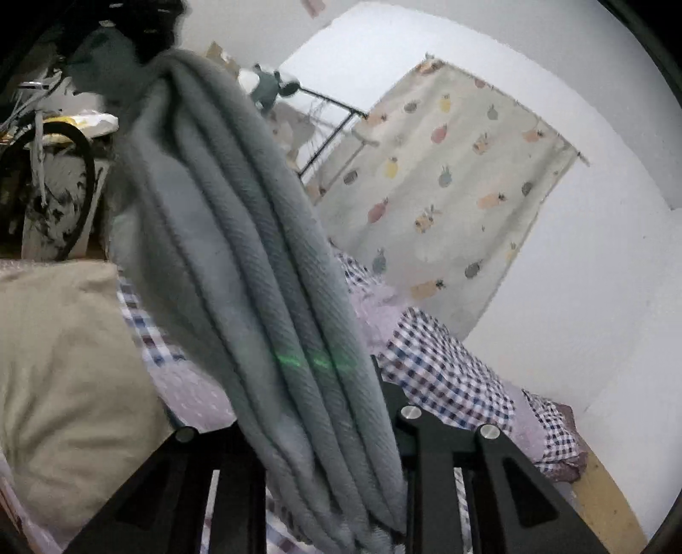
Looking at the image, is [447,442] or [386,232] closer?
[447,442]

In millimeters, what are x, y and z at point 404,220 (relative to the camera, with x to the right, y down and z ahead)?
(346, -393, 1313)

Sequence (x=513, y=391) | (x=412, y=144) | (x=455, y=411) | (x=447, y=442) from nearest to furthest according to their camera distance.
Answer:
(x=447, y=442) < (x=455, y=411) < (x=513, y=391) < (x=412, y=144)

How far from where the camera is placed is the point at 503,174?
44.65 inches

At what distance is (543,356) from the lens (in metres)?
1.119

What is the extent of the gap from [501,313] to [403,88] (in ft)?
4.764

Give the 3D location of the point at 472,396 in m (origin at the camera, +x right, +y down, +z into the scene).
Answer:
(0.500, 0.374, 0.843)

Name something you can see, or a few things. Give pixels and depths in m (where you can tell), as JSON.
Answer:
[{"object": "beige cloth", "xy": [64, 362]}, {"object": "checked purple cover", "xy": [443, 375], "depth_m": 0.849}]

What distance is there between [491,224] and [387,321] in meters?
0.825

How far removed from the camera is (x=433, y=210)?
1.265m

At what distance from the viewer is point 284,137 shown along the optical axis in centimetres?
132.2

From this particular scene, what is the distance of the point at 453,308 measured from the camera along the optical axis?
1.280 meters

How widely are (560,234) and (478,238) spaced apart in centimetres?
53.9

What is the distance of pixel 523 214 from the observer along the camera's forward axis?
3.692ft

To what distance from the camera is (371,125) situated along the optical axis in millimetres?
1315

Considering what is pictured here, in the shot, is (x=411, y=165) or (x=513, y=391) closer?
(x=513, y=391)

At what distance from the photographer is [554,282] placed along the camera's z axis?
1.092 metres

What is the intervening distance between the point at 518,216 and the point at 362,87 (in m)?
1.241
